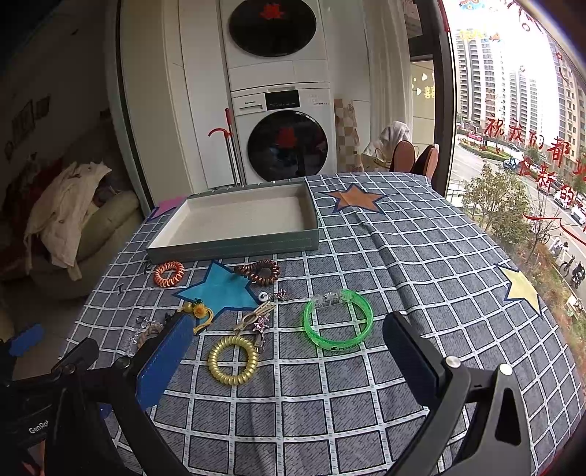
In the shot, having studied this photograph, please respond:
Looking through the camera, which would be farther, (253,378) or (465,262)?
(465,262)

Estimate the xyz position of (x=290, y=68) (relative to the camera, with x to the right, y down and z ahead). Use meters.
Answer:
(0.021, -1.037, 0.976)

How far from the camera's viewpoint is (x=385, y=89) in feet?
3.015

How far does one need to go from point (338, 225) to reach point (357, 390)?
0.905 ft

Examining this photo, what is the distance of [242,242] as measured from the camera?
328 millimetres

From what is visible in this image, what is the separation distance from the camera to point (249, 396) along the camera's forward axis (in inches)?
6.77

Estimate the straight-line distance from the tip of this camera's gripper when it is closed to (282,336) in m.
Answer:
0.109

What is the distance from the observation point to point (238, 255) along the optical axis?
34.3 cm

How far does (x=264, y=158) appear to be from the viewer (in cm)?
130.3

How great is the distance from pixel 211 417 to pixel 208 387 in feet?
0.106

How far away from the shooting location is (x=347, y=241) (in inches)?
13.58

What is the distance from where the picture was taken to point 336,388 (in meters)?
0.169

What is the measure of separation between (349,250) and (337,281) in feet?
0.222

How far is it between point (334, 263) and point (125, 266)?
389 millimetres

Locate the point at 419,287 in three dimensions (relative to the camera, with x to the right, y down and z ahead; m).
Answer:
(0.167, 0.047, 0.245)

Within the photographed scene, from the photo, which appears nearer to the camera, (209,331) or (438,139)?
(209,331)

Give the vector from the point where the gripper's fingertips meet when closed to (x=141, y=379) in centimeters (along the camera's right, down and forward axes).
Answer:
(-5.0, 0.7, -7.4)

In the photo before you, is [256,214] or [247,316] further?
[256,214]

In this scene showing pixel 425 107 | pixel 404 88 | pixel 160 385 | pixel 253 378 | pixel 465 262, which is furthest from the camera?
pixel 425 107

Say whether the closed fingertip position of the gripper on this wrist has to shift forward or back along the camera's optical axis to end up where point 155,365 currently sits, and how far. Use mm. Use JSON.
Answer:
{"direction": "back", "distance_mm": 64}

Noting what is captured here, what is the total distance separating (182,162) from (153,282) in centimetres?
90.9

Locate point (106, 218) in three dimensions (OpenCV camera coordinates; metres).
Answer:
(-0.854, -0.150, 0.804)

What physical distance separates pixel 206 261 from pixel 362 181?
43.1 cm

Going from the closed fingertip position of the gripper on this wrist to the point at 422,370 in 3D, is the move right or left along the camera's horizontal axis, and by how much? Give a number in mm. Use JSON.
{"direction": "right", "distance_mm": 48}

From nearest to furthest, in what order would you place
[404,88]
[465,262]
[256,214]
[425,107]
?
[465,262] → [256,214] → [404,88] → [425,107]

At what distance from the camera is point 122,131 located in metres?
0.833

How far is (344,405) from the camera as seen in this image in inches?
6.14
